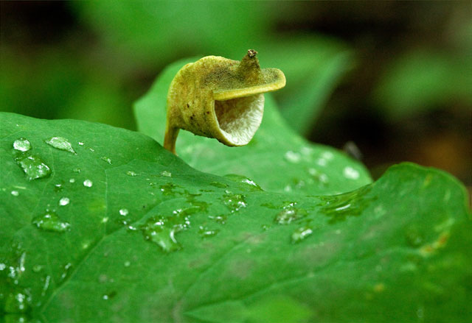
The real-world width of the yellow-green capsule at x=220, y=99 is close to 2.2 cm.
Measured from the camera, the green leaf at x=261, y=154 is 21.8 cm away.
